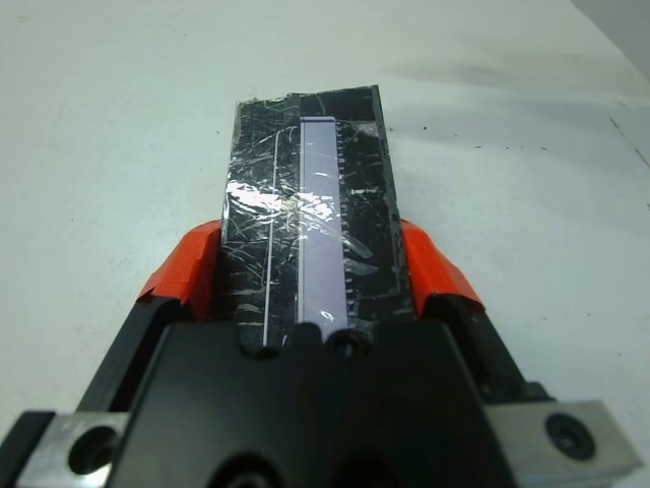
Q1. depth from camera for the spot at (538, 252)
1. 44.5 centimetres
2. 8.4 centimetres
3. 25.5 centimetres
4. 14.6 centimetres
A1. 4

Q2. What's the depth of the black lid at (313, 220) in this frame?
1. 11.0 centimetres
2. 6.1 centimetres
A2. 1

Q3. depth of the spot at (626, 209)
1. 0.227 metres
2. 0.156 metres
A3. 2

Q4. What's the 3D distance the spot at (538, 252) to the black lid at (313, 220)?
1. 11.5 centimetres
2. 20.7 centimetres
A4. 1

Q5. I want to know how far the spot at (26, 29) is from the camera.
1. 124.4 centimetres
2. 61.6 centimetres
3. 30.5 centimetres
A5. 3

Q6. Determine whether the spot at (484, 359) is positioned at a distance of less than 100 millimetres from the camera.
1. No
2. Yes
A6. 2

